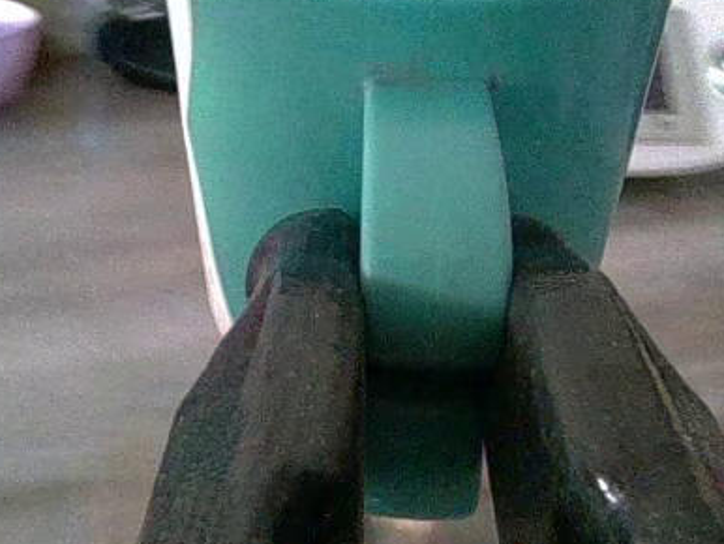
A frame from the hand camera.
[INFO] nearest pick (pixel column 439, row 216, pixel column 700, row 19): pixel column 439, row 216
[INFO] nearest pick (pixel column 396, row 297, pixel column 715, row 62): pixel column 396, row 297
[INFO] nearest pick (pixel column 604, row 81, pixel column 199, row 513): pixel column 199, row 513
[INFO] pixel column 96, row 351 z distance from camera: 277 millimeters
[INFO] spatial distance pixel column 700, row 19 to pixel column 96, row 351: 376 millimeters
